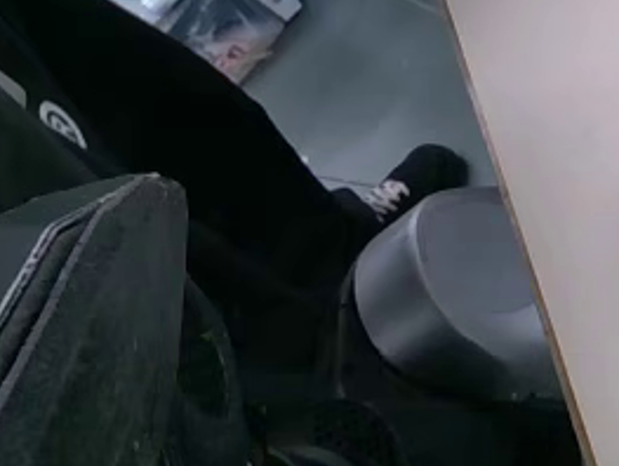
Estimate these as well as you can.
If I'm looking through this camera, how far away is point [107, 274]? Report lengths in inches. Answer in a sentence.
From where the picture was taken, point [107, 274] is about 3.2 inches away.
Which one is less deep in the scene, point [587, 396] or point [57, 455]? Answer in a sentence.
In the comparison between point [587, 396] and point [57, 455], the closer to the camera is point [57, 455].
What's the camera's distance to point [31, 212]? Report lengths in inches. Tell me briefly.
The depth at point [31, 212] is 3.3 inches.
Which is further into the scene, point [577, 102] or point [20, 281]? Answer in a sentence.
Depth comparison of point [577, 102] and point [20, 281]: the farther is point [577, 102].
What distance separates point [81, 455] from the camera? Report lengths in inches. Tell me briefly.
Looking through the camera, point [81, 455] is about 2.9 inches away.
